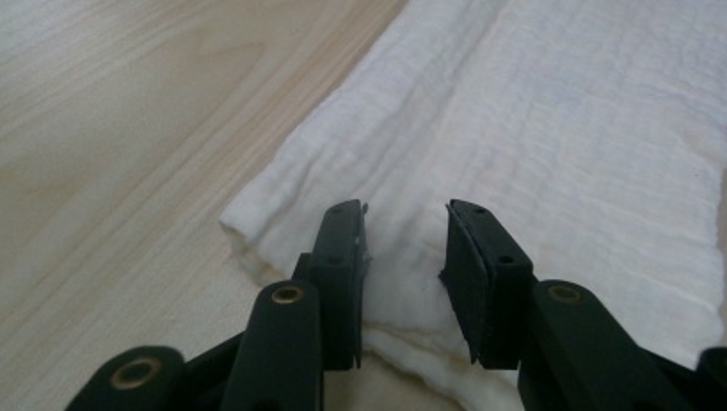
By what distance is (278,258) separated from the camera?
9.4 centimetres

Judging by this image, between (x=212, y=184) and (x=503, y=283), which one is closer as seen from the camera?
(x=503, y=283)

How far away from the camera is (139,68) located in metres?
0.136

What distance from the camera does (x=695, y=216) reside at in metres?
0.141

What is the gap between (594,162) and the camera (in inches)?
5.76

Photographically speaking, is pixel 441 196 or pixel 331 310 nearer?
pixel 331 310

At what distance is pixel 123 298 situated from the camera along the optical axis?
103mm

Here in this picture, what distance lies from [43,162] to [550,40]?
20.0 centimetres

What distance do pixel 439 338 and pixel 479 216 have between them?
0.030 meters

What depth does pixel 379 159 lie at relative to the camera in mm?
109

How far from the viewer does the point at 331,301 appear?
0.231ft

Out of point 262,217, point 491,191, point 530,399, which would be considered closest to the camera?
point 530,399

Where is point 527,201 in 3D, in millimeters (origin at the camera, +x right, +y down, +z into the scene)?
(56, -1, 131)

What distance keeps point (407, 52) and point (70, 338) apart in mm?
134

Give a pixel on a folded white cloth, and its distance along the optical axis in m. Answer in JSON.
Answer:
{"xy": [559, 136], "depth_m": 0.149}

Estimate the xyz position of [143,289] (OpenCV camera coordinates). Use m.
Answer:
(-0.060, 0.023, 0.105)

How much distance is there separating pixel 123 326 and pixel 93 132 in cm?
6.3

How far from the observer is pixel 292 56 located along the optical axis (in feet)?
0.493
